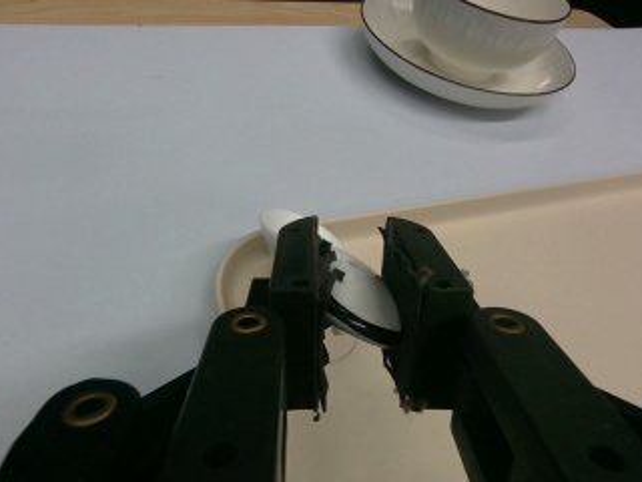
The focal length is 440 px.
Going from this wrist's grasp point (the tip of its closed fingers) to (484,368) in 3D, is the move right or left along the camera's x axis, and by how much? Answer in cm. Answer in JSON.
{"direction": "right", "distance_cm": 1.8}

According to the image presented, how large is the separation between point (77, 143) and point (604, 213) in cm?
33.2

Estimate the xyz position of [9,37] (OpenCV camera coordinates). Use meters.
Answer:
(-0.224, -0.147, 0.306)

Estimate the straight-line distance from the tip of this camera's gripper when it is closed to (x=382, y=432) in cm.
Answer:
9.1

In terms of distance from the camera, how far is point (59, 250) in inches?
7.93

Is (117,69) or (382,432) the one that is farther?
(117,69)

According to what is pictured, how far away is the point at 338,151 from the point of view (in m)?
0.28

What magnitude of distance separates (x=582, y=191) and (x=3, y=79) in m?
0.39

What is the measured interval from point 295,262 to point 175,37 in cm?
32.5

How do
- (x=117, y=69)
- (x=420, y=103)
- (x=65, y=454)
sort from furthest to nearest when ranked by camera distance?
(x=420, y=103) → (x=117, y=69) → (x=65, y=454)

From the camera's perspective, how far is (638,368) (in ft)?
0.71

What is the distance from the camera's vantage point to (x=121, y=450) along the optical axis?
0.05m

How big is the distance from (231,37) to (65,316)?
0.883ft

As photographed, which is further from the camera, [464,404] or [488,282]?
[488,282]

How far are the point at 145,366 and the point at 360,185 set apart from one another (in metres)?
0.16

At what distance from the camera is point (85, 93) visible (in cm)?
27.9

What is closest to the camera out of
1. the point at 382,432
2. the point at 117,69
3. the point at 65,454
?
the point at 65,454

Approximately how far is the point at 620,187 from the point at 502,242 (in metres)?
0.12

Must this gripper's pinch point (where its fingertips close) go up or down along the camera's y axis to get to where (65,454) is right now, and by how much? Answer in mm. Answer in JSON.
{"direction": "down", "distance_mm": 18}

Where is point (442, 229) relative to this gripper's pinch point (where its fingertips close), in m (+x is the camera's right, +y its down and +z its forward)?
(0.062, -0.014, 0.137)

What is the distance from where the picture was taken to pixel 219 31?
0.36 m

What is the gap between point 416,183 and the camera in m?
0.28

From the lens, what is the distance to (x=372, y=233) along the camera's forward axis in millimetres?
237

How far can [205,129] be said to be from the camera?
0.906 feet

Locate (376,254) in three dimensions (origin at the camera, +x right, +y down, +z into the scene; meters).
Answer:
(0.029, 0.007, 0.231)

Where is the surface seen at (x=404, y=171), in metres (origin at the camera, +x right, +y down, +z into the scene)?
(0.054, -0.045, 0.283)

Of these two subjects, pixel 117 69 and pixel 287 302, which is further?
pixel 117 69
